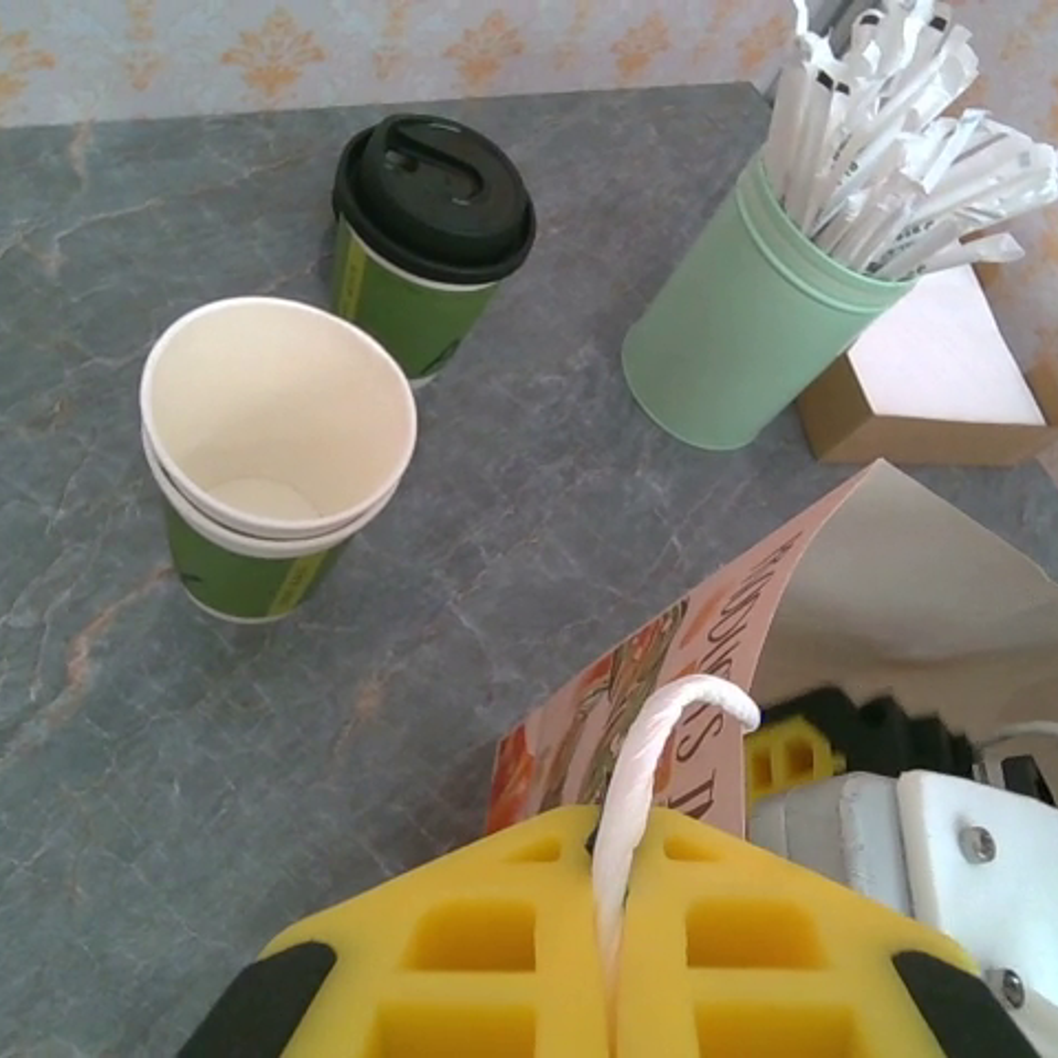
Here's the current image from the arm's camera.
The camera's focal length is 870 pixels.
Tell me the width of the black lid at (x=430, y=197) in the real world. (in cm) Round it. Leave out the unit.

9

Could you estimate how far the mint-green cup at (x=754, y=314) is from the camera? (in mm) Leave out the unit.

445

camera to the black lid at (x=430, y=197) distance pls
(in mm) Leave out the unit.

365

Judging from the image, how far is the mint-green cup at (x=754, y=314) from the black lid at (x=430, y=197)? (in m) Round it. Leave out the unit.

0.17

